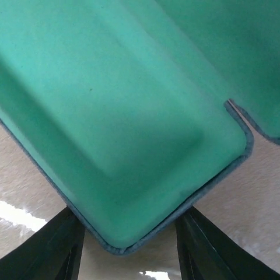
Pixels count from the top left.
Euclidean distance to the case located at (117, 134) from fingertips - 3.5 centimeters
